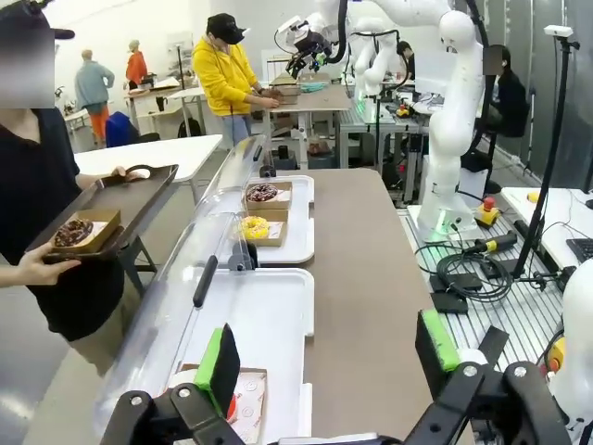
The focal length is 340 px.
<question>Along the viewing direction, how far away is the spot at pixel (9, 254) (cm)?</question>
<answer>52.8 cm.</answer>
<question>Along the viewing direction, how far away is the spot at pixel (157, 21) (cm)?</question>
<answer>393.9 cm.</answer>
<question>Along the viewing direction, how far away is the spot at pixel (112, 102) (cm)?</question>
<answer>443.4 cm.</answer>
<question>Along the viewing direction, how far away is the spot at pixel (145, 95) (cm)?</question>
<answer>378.6 cm.</answer>
<question>Along the viewing direction, how far away is the spot at pixel (122, 188) (cm)?</question>
<answer>81.8 cm.</answer>
<question>Along the viewing direction, how far away is the spot at pixel (100, 320) (cm)?</question>
<answer>78.6 cm.</answer>
<question>Estimate depth: the spot at pixel (329, 171). Report lengths in cm.</question>
<answer>119.8 cm.</answer>
<question>Now find how far the spot at pixel (9, 254) is from the spot at pixel (122, 188). Report lengths in cm.</question>
<answer>36.3 cm.</answer>
